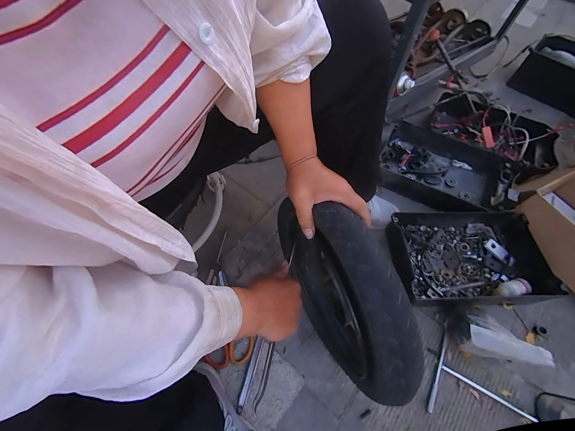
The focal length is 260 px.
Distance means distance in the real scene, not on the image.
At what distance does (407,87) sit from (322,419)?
0.855 m

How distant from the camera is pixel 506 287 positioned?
1.942 feet

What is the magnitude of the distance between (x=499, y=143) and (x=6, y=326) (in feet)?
3.803

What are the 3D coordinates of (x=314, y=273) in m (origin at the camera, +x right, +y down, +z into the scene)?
(0.058, 0.125, 0.558)

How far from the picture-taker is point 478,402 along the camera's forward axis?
1.709 feet

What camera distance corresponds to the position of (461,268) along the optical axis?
2.153 feet

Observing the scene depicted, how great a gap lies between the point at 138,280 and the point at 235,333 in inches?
4.77

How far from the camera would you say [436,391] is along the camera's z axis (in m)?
0.525

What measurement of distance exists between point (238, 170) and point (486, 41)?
1080 mm

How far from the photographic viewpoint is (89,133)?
156mm

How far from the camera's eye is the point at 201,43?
0.183m

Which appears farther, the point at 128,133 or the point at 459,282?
the point at 459,282

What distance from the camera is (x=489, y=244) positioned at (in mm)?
666

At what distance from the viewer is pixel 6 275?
155 mm

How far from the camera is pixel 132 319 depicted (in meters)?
0.206

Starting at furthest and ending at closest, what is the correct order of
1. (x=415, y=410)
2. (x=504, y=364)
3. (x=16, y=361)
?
(x=504, y=364) > (x=415, y=410) > (x=16, y=361)

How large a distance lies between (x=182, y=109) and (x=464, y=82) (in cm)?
101.7

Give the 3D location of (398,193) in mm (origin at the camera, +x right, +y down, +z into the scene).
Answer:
(321, -63, 748)

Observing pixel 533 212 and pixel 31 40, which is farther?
pixel 533 212

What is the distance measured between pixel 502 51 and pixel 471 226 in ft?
2.847

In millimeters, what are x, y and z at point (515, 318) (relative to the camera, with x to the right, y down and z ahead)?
(539, 243, 610)

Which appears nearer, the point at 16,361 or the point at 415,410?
the point at 16,361

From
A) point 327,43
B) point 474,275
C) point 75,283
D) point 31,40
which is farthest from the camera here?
point 474,275
